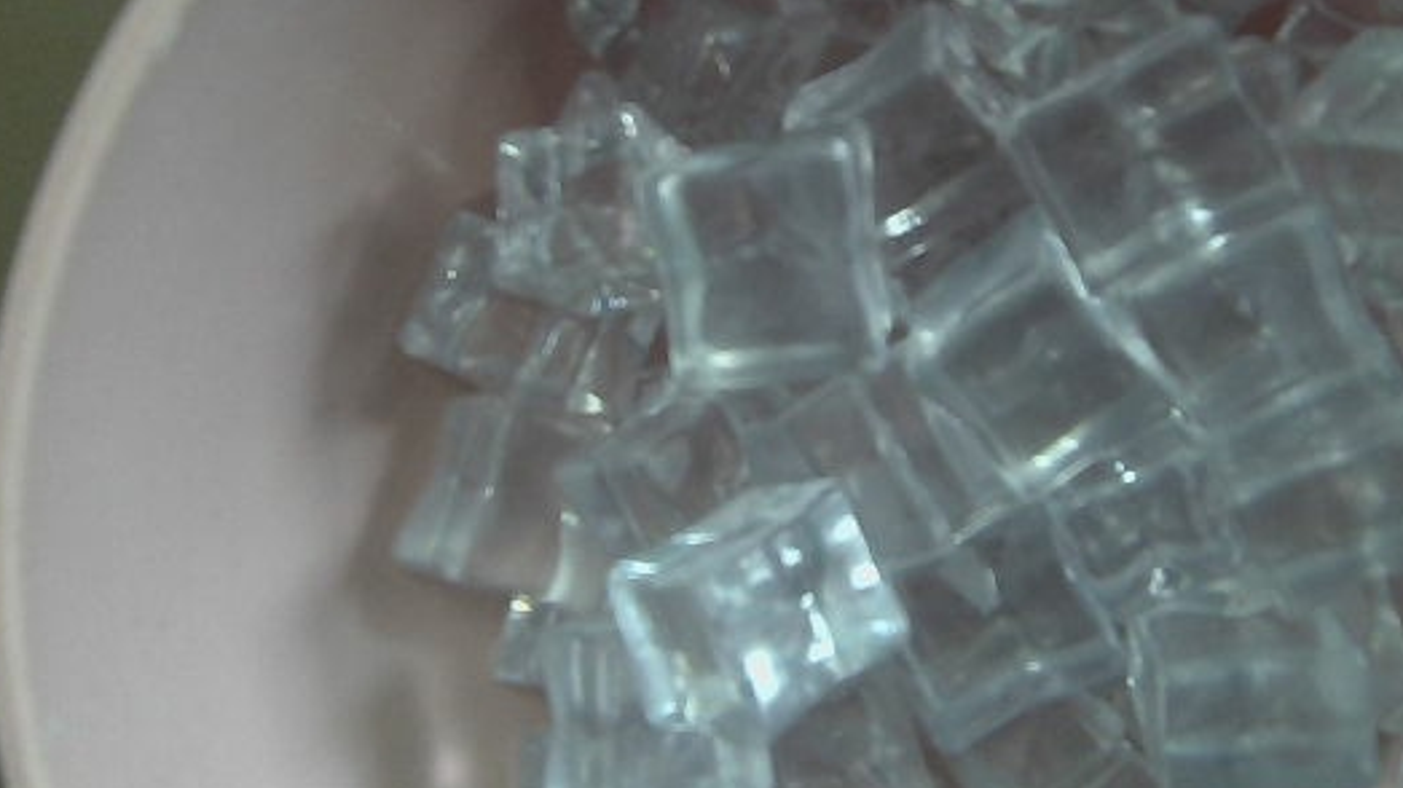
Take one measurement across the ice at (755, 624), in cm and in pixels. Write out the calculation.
Actual span ≈ 2.5 cm
Opposite edges: (699, 523), (804, 711)
Apparent span = sqrt((804 - 699)^2 + (711 - 523)^2) = 215 px
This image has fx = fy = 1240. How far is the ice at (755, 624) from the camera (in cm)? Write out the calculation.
Distance = focal length * actual span / apparent span = 1240 * 2.5 / 215 = 14.4 cm
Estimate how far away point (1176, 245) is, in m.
0.134
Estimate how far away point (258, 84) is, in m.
0.110
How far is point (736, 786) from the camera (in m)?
0.147
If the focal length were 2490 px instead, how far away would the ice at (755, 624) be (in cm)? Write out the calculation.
Distance = focal length * actual span / apparent span = 2490 * 2.5 / 215 = 29.0 cm
